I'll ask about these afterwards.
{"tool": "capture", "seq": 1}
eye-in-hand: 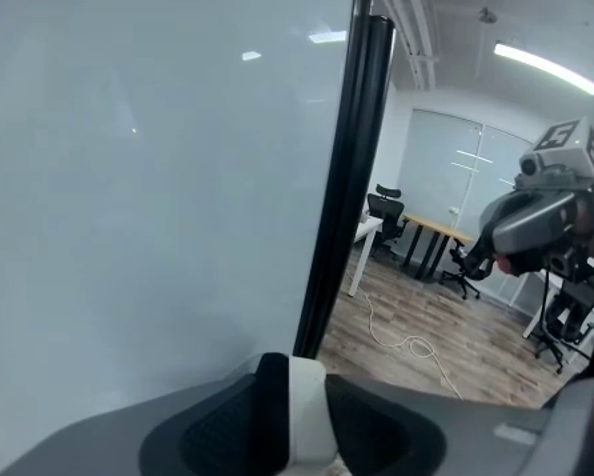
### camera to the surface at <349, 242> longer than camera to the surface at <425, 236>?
No

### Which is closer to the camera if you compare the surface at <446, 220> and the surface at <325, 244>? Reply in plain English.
It's the surface at <325, 244>.

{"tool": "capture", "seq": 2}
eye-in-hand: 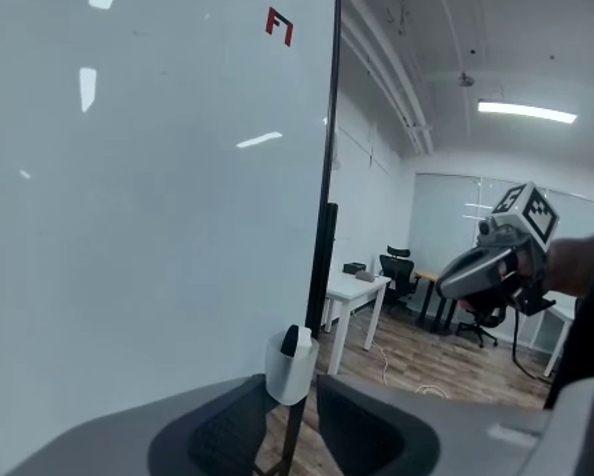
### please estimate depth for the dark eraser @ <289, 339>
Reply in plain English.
It's about 10.5 inches away.

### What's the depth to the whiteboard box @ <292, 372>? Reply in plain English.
9.6 inches or so.

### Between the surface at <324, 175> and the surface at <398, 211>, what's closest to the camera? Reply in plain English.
It looks like the surface at <324, 175> is nearer.

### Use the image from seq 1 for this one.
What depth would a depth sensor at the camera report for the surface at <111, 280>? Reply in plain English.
1.6 inches or so.

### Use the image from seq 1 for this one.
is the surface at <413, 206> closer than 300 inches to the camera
Yes

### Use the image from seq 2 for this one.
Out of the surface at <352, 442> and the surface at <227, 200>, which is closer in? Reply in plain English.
That's the surface at <352, 442>.

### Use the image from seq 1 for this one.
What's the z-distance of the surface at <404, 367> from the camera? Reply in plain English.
Somewhere near 45.5 inches.

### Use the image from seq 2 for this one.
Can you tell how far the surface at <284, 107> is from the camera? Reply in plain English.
The surface at <284, 107> sits about 10.3 inches away.

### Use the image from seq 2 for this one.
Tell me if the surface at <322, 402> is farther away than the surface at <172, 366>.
No

